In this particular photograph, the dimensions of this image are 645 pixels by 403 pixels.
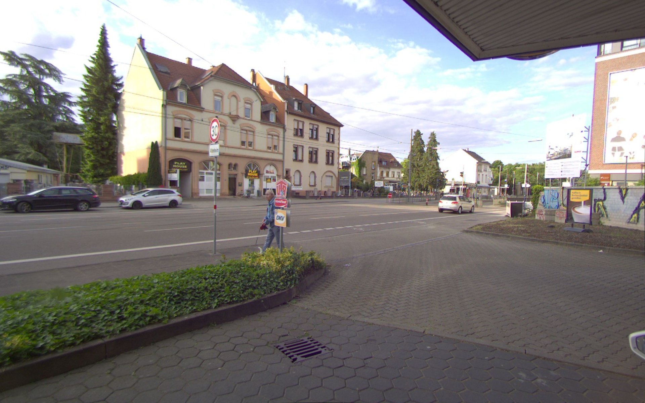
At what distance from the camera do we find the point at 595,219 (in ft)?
54.1

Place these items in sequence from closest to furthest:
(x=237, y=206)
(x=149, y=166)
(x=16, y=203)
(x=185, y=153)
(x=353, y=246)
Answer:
(x=353, y=246) < (x=16, y=203) < (x=237, y=206) < (x=149, y=166) < (x=185, y=153)

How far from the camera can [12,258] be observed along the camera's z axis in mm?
7490

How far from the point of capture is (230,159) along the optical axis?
3854 cm

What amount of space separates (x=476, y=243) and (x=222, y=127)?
109 feet

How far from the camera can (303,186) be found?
48.0m

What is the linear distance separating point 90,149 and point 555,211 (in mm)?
45575

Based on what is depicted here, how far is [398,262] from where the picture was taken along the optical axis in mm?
7770

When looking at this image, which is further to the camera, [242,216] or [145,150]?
[145,150]

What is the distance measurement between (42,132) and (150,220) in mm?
64508

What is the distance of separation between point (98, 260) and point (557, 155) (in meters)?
21.0

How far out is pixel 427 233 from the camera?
12901 mm

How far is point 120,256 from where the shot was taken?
8173mm

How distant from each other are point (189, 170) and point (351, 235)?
27.9 m

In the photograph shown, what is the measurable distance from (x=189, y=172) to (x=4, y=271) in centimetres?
3061

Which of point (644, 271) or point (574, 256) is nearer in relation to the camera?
point (644, 271)

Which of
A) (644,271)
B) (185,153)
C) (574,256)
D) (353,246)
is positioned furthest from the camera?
(185,153)

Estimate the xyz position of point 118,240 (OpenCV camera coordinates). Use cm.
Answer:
(-624, 108, 999)

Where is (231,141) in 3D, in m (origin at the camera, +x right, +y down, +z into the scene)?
(-10.90, -6.97, 38.55)

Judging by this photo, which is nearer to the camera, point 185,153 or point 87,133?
point 185,153

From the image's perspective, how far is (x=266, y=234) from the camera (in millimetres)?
8105

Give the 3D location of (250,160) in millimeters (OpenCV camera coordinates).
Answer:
(-9226, -5138, 40847)

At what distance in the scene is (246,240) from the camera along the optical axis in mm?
10981
